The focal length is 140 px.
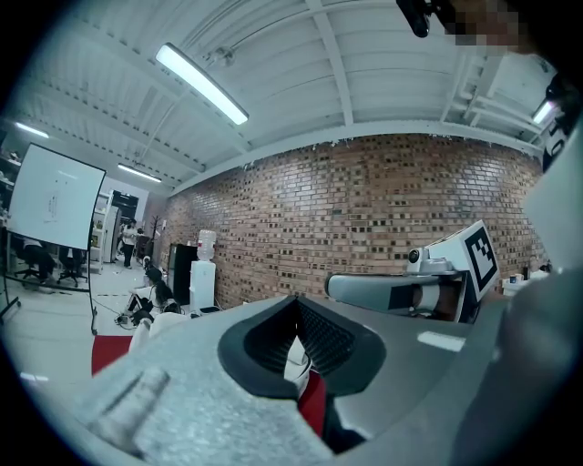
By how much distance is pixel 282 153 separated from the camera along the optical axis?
1.73m

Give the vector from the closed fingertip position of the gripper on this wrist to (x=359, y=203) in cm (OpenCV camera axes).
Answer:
(61.3, -29.6, 110.5)

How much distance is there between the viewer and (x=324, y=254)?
4.161 feet

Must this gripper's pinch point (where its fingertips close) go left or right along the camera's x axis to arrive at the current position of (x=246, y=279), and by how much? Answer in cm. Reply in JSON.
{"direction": "left", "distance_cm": 60.4}

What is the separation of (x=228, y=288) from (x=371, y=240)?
6.083ft

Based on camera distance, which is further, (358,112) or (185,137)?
(185,137)

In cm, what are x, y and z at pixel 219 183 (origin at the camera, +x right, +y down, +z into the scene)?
(-135.9, -82.9, 223.5)

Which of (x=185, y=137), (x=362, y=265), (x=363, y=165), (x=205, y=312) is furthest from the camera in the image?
(x=185, y=137)

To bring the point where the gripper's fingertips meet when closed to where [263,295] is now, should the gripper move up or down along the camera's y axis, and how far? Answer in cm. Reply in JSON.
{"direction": "down", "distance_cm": 71.4}

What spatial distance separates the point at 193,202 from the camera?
2555 mm

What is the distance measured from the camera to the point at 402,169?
1.07 metres

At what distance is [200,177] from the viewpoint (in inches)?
104.14

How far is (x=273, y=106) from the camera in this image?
1.40 m

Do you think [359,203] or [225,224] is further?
[225,224]

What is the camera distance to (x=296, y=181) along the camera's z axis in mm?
1549

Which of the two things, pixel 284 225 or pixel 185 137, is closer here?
pixel 284 225

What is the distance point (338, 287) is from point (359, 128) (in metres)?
1.89

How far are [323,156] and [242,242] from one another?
147.2cm

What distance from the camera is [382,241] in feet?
3.52

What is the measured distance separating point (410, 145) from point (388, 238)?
1.06 m

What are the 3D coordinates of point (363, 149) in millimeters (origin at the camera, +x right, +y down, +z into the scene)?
(752, -867, 1278)

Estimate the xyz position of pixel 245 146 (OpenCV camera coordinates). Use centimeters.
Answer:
(-82.6, -141.6, 205.2)

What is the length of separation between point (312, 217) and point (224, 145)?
7.129 feet

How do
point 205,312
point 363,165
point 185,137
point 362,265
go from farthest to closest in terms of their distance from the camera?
point 185,137 → point 205,312 → point 363,165 → point 362,265

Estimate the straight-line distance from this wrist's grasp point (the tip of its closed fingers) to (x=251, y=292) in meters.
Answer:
1.68

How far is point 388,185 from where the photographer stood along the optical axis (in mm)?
1119

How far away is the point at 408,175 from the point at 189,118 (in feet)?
9.73
